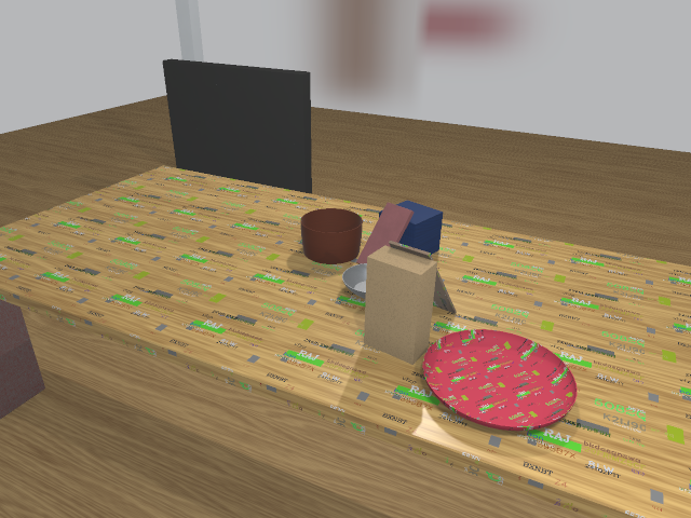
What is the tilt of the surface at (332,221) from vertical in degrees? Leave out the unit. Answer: 3
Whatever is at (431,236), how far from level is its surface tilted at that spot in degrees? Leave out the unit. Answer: 90
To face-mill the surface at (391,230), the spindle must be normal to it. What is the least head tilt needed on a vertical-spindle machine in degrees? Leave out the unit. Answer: 50
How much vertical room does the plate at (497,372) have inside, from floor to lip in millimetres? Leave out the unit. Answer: 22
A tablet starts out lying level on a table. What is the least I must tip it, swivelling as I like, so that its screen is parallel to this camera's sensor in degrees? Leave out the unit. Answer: 63
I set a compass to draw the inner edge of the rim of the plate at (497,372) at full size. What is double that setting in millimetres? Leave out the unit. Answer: 211
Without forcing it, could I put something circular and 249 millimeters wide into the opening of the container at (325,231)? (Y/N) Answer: N
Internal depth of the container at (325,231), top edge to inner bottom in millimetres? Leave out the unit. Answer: 69
